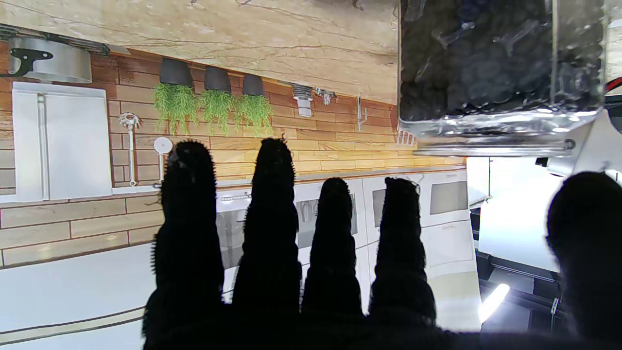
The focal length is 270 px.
> camera to the spot at pixel (485, 140) longer than camera to the spot at pixel (323, 86)? Yes or no?
no
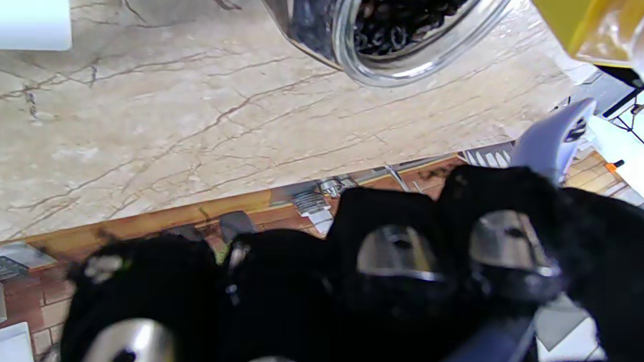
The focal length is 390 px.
> camera to the spot at pixel (50, 189) longer than camera to the spot at pixel (615, 319)? Yes or no?
yes
